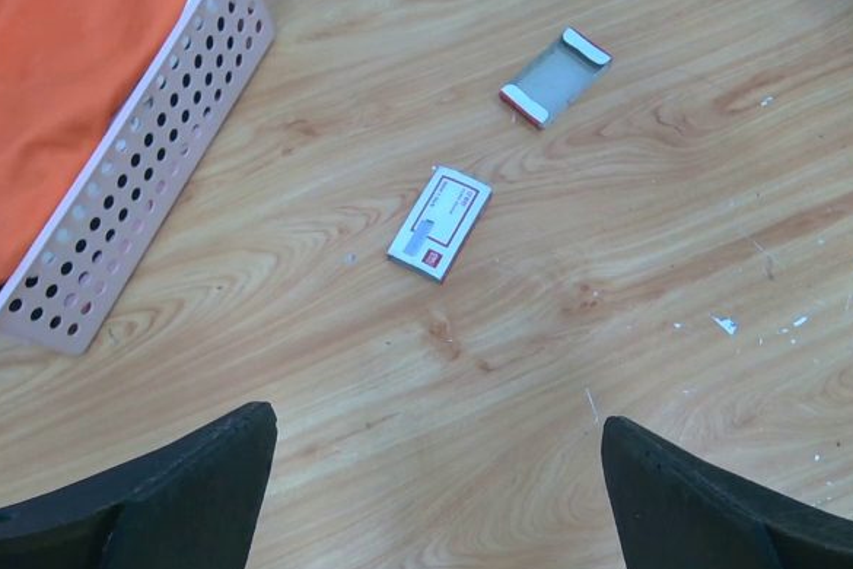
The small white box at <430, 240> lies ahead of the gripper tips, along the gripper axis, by 195 mm.
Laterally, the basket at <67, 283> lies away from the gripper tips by 215 mm left.
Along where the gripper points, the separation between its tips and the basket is 151 mm.
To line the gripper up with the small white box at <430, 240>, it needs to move 8 mm left.
